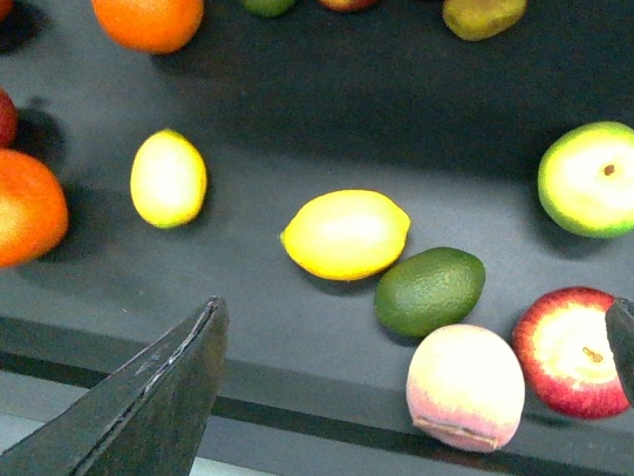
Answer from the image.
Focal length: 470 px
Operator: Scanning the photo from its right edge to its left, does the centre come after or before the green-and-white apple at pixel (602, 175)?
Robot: after
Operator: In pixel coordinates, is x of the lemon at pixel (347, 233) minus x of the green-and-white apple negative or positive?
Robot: negative
